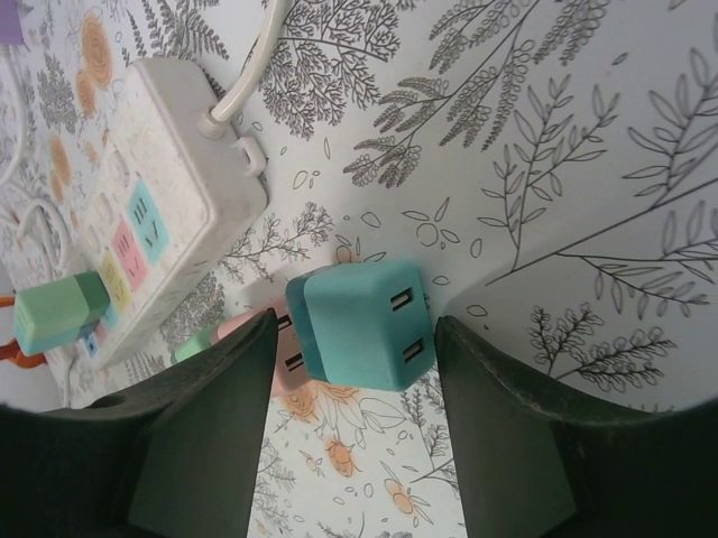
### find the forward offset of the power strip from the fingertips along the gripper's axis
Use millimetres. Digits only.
61

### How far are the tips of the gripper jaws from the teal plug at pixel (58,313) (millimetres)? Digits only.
223

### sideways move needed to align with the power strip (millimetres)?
left: 76

